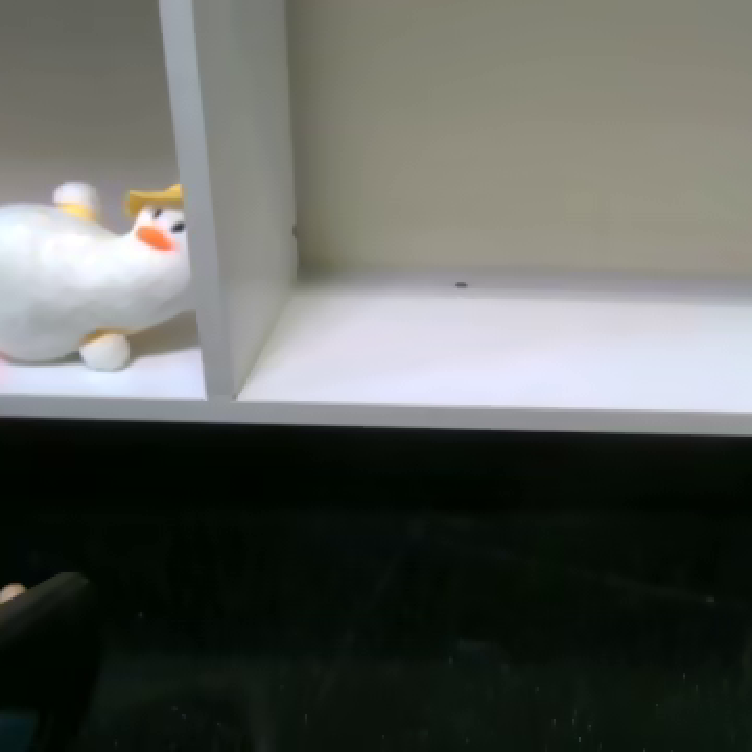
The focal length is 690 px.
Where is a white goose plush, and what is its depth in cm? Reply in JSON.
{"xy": [69, 285], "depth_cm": 31.8}
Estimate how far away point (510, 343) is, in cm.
38.2
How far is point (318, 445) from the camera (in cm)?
44.3
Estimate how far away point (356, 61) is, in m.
0.424
